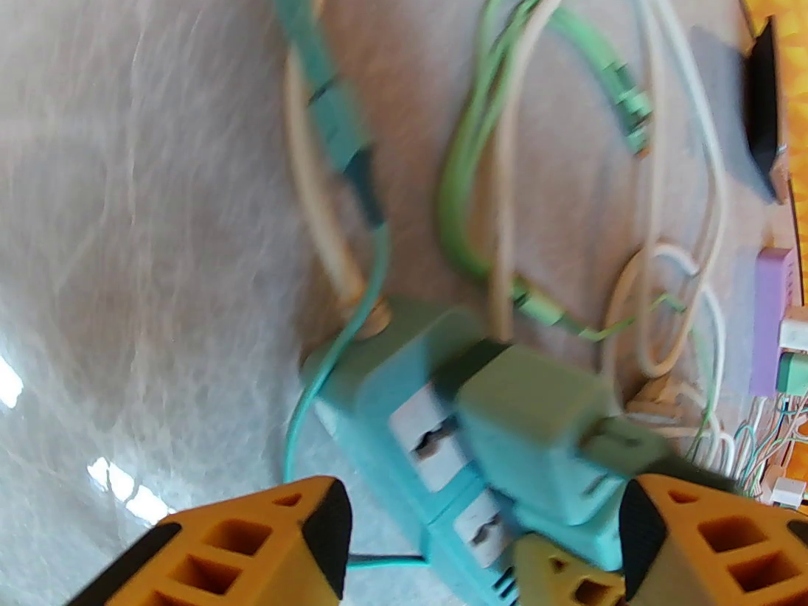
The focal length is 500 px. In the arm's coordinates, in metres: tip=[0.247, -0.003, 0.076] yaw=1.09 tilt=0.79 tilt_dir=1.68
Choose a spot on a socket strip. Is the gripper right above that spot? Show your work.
Socket strip: pixel (368, 368)
Where the gripper would land: (349, 419)
Error right in the picture ≈ 0.006 m
Error up in the picture ≈ 0.014 m
Picture right, in the arm's axes = (cos(yaw), sin(yaw)) = (cos(1.09), sin(1.09)) = (0.462, 0.887)
Picture up, in the arm's axes = (-sin(yaw), cos(yaw)) = (-0.887, 0.462)
Move = error right * picture right + error up * picture up = 0.006 * (0.462, 0.887) + 0.014 * (-0.887, 0.462) = (-0.010, 0.012) m
Goal = tip + move = (0.247, -0.003) + (-0.010, 0.012) = (0.237, 0.009) m
Distance to move = sqrt((-0.010)^2 + 0.012^2) = 0.016 m
Lined up (within 0.02 m)? 0.016 < 0.02, so yes
